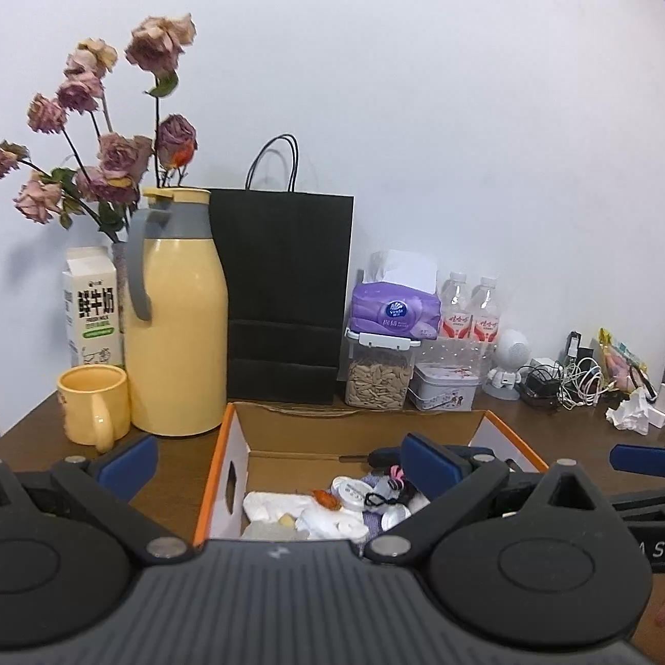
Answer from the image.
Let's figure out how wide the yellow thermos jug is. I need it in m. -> Close to 0.130 meters.
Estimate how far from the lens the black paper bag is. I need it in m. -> The depth is 0.559 meters.
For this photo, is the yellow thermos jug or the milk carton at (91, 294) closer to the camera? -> The yellow thermos jug is nearer the lens.
